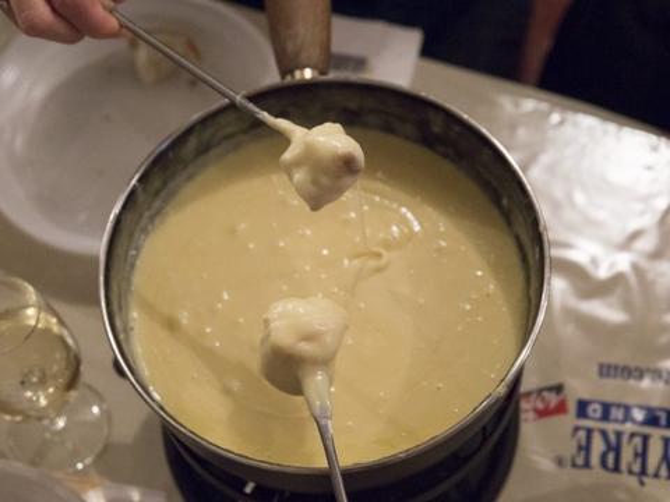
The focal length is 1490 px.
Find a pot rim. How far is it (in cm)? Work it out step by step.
Pixel: (388, 458)
Endpoints: (99, 294), (547, 286)
Apparent span = sqrt((547 - 99)**2 + (294 - 286)**2) = 448 px
Actual span ~ 20.6 cm
Depth = focal length * actual span / apparent span = 1490 * 20.6 / 448 = 68.5 cm
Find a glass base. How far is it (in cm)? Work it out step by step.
Pixel: (63, 434)
Endpoints: (13, 458), (108, 413)
Apparent span = sqrt((108 - 13)**2 + (458 - 413)**2) = 105 px
Actual span ~ 6.2 cm
Depth = focal length * actual span / apparent span = 1490 * 6.2 / 105 = 88.0 cm
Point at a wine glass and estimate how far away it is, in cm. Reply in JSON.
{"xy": [30, 374], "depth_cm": 83.4}
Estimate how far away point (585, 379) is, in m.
0.863
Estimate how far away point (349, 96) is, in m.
0.811
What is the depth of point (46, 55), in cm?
102.2
